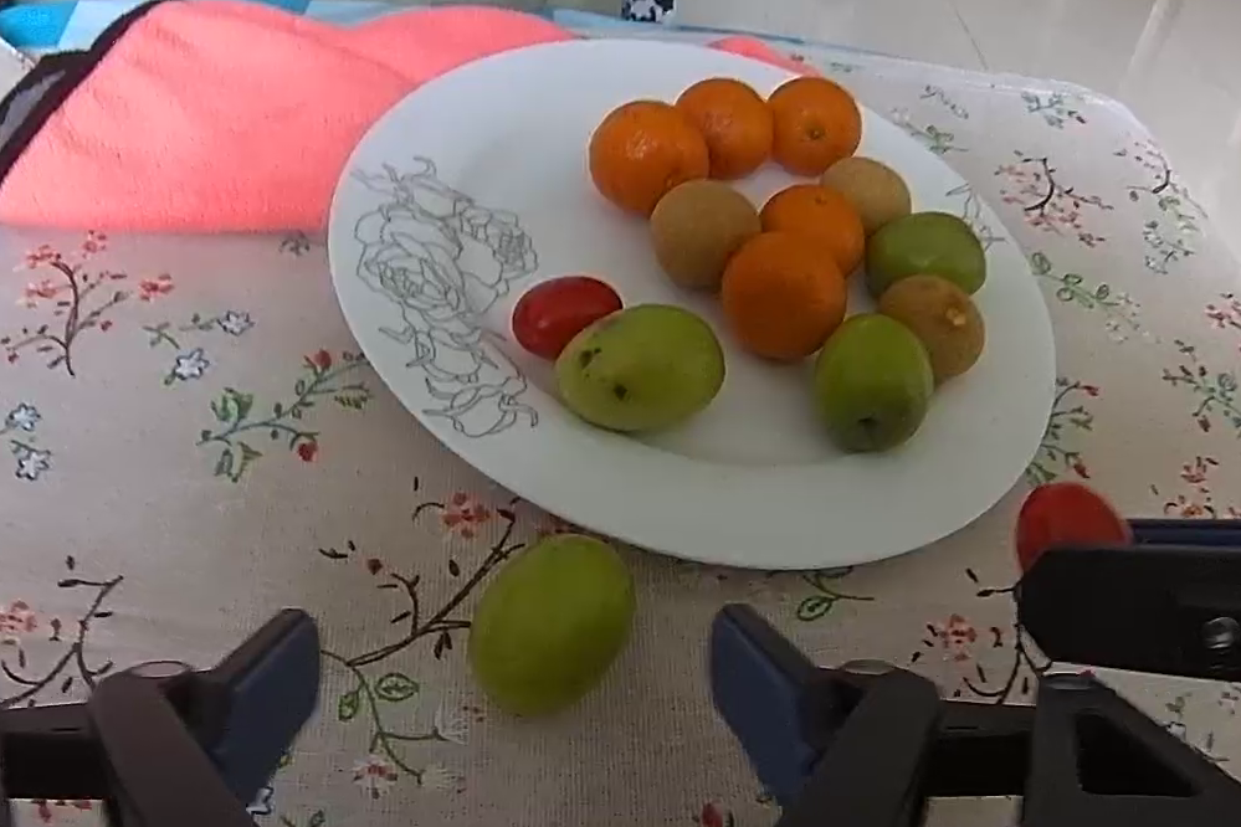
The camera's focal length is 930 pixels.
- If the fuzzy pink towel at (173, 140) were shoved to the left across the picture, would it head toward the edge or the middle? Answer in JSON.
- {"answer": "the edge"}
- Which half of the picture (right or left) would you mask so that the part of the fuzzy pink towel at (173, 140) disappears? Answer in JSON.
- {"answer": "left"}
